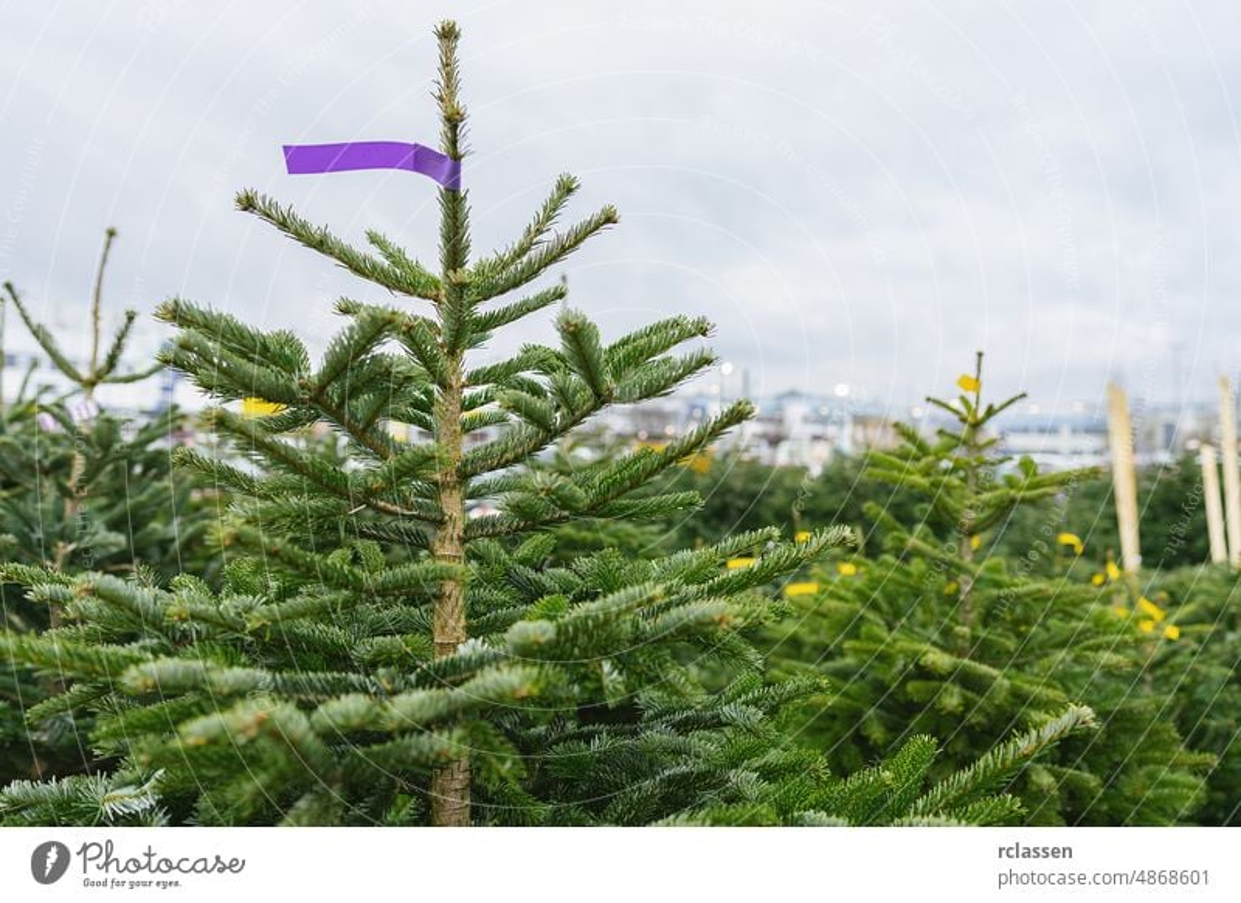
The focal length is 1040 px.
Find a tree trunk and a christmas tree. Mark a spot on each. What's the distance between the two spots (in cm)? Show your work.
Tree trunk: at (450, 591), depth ≈ 107.9 cm
Christmas tree: at (988, 638), depth ≈ 210.4 cm
Difference across the image ≈ 95.4 cm
Depth difference = 210.4 - 107.9 = 102.5 cm
Distance = √(difference across the image² + depth difference²) = √(95.4² + 102.5²) = 140.0 cm
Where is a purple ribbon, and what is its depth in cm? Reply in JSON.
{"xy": [373, 159], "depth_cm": 100.1}
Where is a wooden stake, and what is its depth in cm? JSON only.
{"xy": [1123, 477], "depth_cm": 342.5}
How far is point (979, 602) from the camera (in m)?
2.19
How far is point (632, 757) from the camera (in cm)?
111.6
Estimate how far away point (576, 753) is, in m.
1.10
